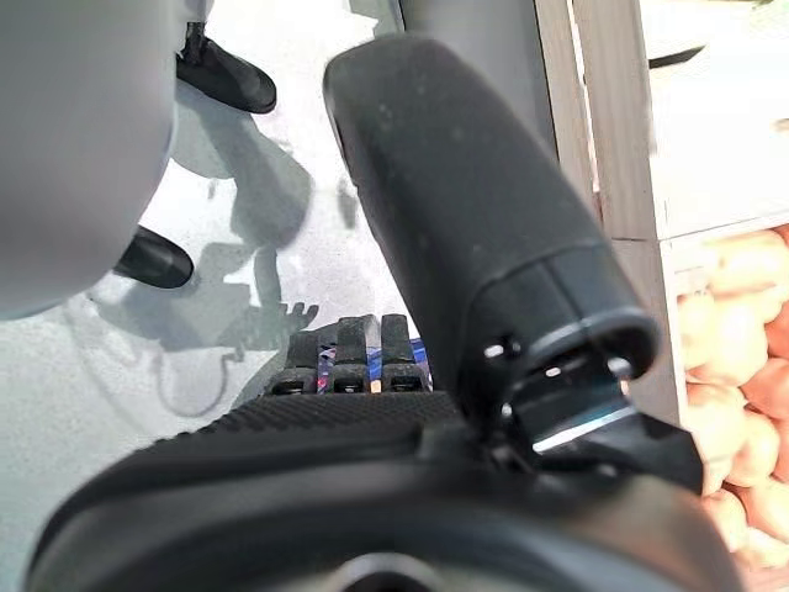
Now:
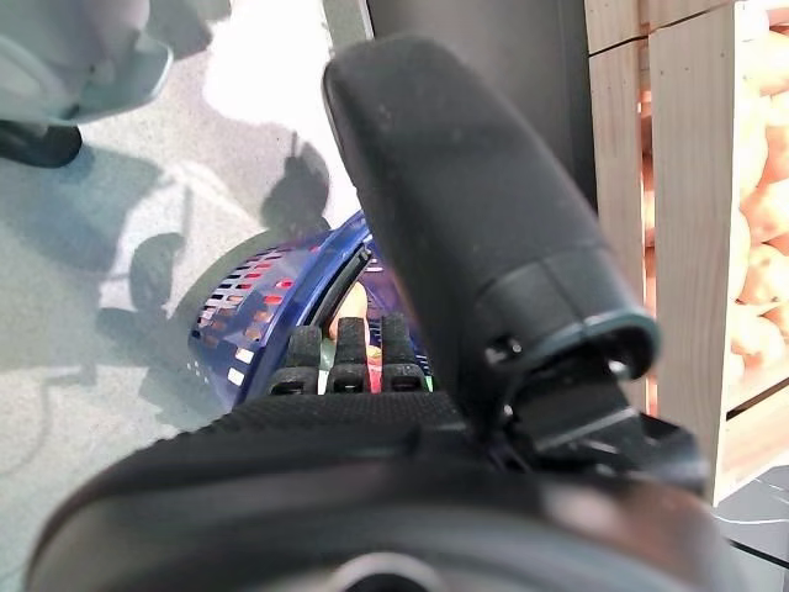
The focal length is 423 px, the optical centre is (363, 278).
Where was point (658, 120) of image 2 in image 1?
hidden
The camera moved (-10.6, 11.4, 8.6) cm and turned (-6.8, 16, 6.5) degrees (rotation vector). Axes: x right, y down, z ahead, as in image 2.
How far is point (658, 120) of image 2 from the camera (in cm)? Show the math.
Match in image 1: hidden, so can't triangulate
Depth ≈ 30.6 cm
